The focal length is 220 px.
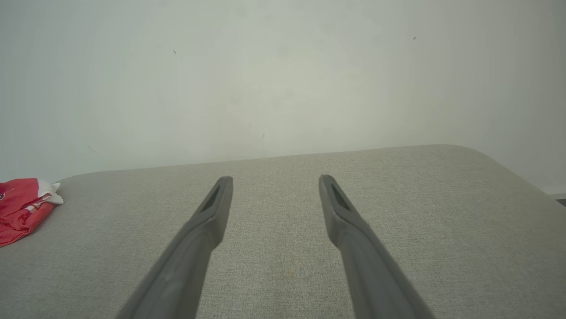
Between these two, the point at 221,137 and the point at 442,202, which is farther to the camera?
the point at 221,137

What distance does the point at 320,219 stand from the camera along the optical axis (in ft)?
0.947

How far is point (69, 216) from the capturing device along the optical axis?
0.371 m

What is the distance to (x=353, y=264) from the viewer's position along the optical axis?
70 mm

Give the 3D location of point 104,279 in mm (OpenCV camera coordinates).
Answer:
(-219, 126, 253)

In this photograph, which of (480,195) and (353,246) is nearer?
(353,246)

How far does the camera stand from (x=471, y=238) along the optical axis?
238mm

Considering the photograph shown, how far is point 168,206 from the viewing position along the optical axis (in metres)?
0.356

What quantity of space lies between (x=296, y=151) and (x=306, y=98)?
15.0cm

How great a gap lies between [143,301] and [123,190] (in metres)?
0.469

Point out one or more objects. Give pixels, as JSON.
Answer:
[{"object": "red garment", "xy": [22, 208]}]

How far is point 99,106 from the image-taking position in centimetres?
61.9

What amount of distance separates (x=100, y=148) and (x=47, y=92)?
20.9cm

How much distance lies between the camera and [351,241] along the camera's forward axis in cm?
7.5

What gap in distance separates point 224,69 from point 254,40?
0.335 feet

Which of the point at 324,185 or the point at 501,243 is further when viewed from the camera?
the point at 501,243

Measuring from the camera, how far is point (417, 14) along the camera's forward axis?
0.454 metres

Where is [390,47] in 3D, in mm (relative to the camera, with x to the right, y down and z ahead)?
(245, -295, 489)
